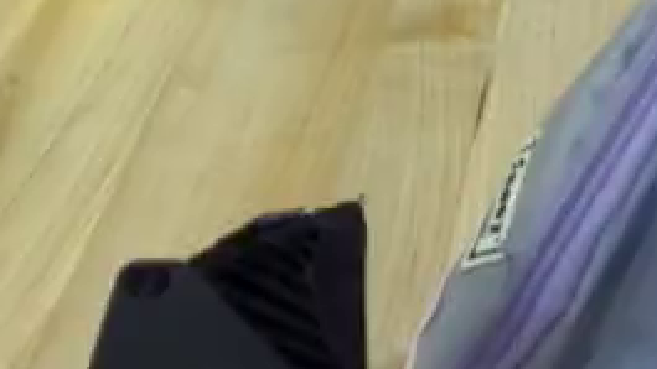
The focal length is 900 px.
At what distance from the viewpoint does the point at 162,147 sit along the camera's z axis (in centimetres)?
36.5

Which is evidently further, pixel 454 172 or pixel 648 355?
pixel 454 172

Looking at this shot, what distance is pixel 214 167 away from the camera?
351mm

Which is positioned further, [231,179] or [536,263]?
[231,179]

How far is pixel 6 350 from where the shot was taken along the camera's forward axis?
1.063 feet

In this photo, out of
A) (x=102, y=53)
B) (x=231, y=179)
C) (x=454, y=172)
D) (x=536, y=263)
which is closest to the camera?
(x=536, y=263)

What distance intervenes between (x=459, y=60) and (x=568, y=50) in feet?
0.14

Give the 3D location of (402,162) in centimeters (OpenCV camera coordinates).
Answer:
(2.7, -0.8, 32.9)

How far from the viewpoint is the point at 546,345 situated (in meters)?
0.20

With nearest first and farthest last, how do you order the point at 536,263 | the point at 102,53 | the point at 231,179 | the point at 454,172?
the point at 536,263 → the point at 454,172 → the point at 231,179 → the point at 102,53

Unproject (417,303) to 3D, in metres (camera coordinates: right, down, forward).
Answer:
(0.029, 0.038, 0.292)

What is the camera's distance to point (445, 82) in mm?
347

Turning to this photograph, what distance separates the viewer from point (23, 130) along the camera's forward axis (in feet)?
1.29

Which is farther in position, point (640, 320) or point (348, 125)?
point (348, 125)

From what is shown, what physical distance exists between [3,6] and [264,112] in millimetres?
174

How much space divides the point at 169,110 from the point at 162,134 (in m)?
0.01

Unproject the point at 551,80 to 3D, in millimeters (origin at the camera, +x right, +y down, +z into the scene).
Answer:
(84, -39, 334)

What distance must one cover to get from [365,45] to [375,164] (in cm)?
6.4

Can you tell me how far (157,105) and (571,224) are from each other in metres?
0.22

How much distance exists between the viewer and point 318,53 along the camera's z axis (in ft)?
1.23

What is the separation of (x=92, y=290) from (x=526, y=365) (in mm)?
181

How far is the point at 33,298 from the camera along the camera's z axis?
0.34 meters

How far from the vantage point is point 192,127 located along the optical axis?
36.8cm
